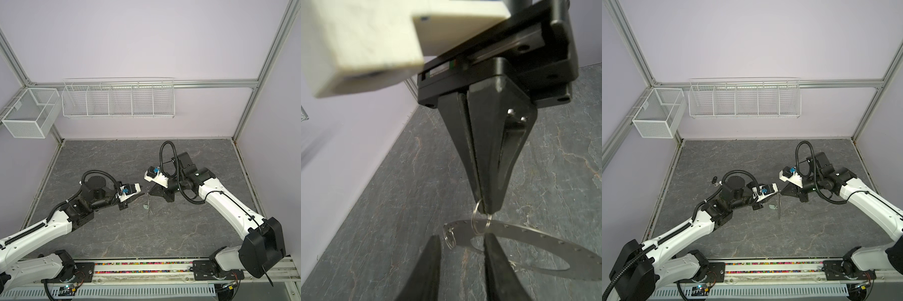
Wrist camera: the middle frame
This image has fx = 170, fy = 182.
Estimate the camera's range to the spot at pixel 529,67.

Approximately 9.3 cm

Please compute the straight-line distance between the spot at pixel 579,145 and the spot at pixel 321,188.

Approximately 67.7 cm

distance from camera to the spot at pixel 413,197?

Approximately 45.3 cm

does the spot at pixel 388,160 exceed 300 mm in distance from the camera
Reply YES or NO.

YES

